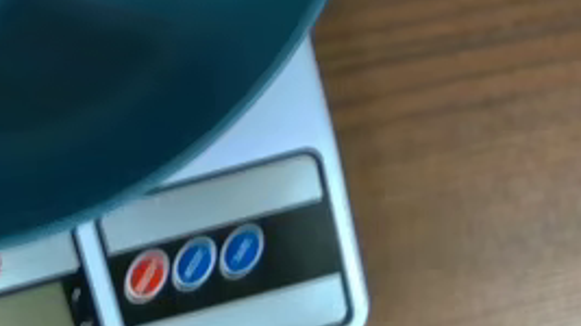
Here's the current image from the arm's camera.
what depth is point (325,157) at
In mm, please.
Around 213 mm
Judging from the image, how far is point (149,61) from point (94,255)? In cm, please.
Around 5.9 cm
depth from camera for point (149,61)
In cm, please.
Around 18.1 cm
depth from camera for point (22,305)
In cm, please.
Around 19.4 cm
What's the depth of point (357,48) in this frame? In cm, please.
Around 23.8 cm
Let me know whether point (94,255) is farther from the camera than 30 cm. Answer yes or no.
No
